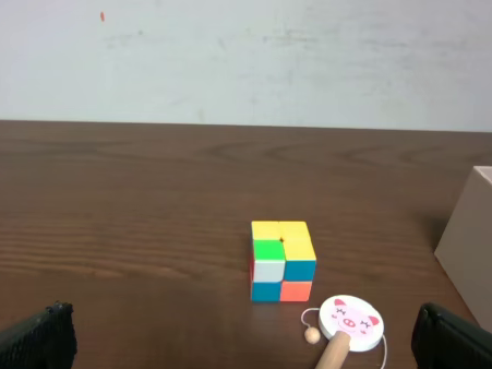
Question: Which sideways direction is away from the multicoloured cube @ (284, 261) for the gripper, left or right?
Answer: left

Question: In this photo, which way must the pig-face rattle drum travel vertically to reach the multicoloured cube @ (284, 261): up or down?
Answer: up

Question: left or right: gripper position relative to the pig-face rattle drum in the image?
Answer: left

